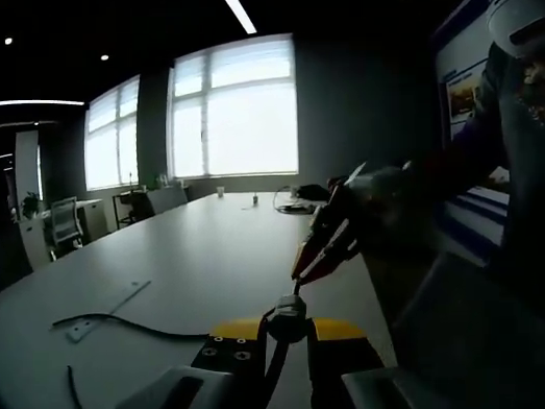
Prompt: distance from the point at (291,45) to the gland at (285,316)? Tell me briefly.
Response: Best guess: 2.89 m.

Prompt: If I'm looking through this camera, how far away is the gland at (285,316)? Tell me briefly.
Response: Roughly 0.11 m.

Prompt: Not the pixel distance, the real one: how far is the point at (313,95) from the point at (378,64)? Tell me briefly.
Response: approx 0.88 m

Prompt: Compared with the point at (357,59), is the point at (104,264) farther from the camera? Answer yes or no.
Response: no

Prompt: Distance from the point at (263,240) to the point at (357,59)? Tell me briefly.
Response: 2.34 m or so.

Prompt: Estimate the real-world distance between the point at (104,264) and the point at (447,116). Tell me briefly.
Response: Best guess: 2.76 m.

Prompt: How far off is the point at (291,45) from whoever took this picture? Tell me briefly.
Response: Estimated at 2.17 m.

